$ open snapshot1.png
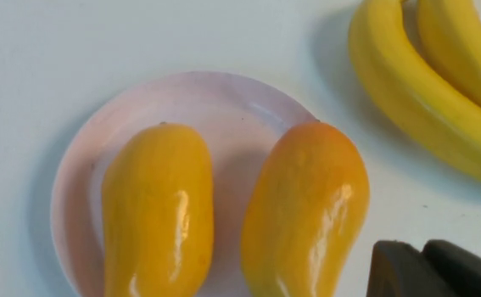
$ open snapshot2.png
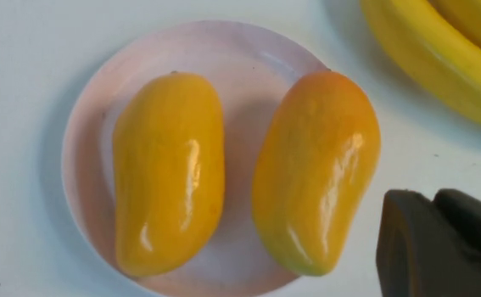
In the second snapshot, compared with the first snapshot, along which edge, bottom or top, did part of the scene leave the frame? Top.
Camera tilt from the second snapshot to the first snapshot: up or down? Up.
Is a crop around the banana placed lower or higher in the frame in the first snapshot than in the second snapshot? Lower.
